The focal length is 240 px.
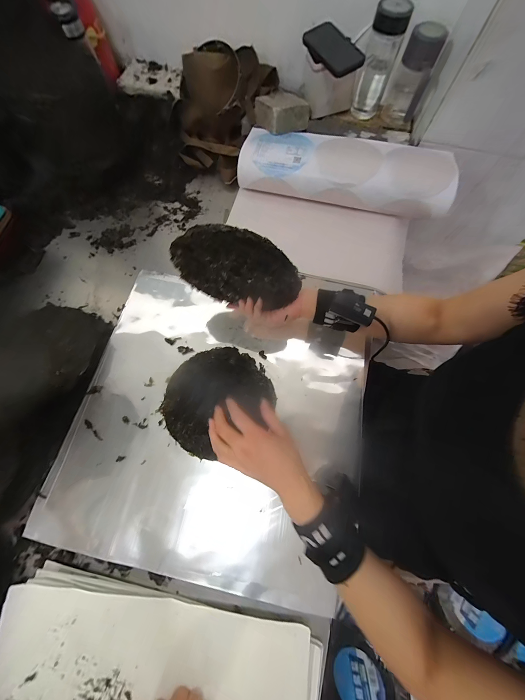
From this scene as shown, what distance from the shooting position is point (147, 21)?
64.5cm

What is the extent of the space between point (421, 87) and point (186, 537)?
1.100 meters

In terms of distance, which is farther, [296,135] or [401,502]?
[296,135]

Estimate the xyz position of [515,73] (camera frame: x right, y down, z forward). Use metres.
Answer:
(0.546, -0.596, 0.520)

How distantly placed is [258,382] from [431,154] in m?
0.696

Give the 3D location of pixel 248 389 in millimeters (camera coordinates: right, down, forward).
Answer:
(-25, 72, 434)

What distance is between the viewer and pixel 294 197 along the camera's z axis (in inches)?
24.34

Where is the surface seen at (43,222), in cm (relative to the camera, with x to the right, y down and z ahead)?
(-52.1, -30.4, 57.6)

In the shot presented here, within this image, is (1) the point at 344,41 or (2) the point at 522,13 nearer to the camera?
(2) the point at 522,13

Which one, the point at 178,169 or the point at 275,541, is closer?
the point at 275,541

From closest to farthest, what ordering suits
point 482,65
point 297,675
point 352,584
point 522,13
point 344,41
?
point 352,584
point 297,675
point 522,13
point 482,65
point 344,41

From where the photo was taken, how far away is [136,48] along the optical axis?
0.699 m

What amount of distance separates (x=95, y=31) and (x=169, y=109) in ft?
0.853

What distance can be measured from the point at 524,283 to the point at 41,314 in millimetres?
766

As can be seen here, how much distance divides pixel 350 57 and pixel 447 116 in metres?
0.286

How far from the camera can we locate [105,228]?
1.933ft

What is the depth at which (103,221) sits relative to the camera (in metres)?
0.597

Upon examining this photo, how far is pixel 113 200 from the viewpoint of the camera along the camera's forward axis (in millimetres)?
612

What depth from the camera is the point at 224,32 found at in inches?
23.82

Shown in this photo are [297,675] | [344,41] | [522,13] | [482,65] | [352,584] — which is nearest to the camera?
[352,584]

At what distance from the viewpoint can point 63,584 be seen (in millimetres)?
351

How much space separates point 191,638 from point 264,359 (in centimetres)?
42.6

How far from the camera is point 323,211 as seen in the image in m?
0.625
